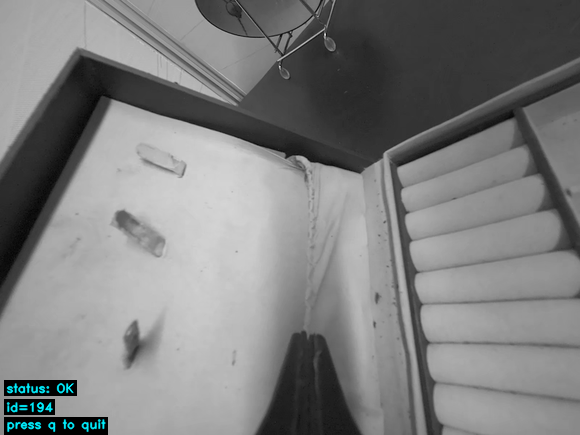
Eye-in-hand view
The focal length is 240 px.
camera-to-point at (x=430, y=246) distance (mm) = 126
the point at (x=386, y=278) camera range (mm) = 137
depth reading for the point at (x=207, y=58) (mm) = 568
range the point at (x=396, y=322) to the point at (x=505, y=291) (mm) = 51
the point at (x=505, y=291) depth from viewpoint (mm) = 98
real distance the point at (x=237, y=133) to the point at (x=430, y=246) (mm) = 126
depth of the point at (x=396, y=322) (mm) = 126
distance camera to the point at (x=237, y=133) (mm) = 149
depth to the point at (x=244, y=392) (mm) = 106
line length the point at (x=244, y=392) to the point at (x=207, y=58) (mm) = 641
